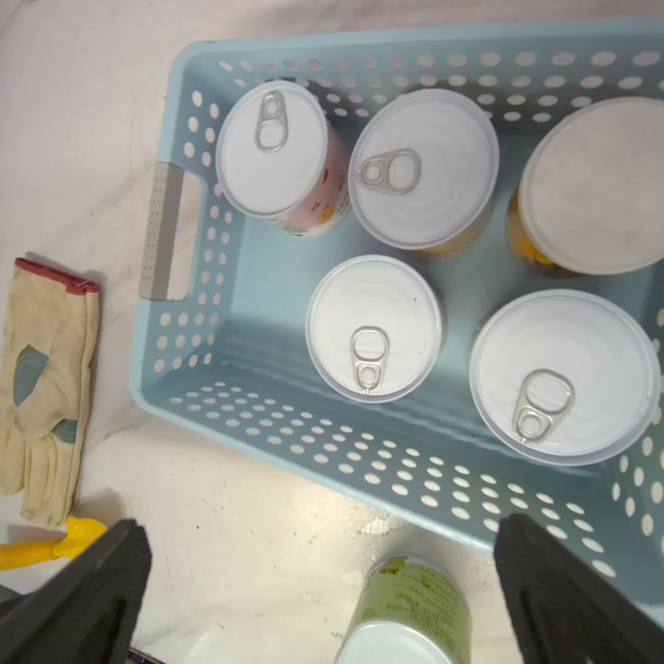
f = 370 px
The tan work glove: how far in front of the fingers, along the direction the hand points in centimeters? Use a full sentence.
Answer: The approach-axis offset between the TCP and the tan work glove is 24.2 centimeters.
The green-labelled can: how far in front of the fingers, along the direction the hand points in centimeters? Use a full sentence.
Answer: The approach-axis offset between the TCP and the green-labelled can is 6.2 centimeters.
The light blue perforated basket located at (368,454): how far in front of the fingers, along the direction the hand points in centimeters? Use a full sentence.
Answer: The approach-axis offset between the TCP and the light blue perforated basket is 10.5 centimeters.
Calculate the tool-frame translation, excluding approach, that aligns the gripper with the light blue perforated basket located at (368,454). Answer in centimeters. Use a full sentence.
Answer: In the tool frame, pointing the fingers straight at the light blue perforated basket located at (368,454) calls for a shift of 2.8 centimeters right and 7.7 centimeters down.
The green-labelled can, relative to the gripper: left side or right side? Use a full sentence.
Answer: To bring the tool in line with the green-labelled can, nudge it right.
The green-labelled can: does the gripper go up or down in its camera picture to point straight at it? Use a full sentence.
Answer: Judging by the wrist camera, the tool tip reaches alignment with the green-labelled can by moving down.
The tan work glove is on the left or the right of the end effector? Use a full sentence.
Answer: To line up with the tan work glove, the gripper must shift left.
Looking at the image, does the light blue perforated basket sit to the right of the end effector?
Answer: Yes.
